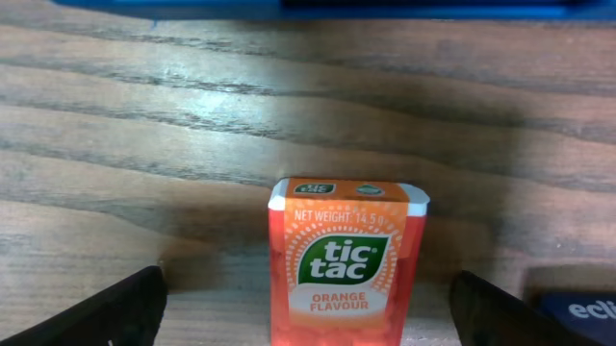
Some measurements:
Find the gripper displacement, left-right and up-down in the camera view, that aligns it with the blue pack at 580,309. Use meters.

Right by 0.081 meters / down by 0.000 meters

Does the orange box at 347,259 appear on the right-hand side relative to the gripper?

Yes

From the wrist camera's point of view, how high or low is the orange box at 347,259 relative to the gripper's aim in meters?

Up by 0.020 meters

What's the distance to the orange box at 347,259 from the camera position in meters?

0.079 meters

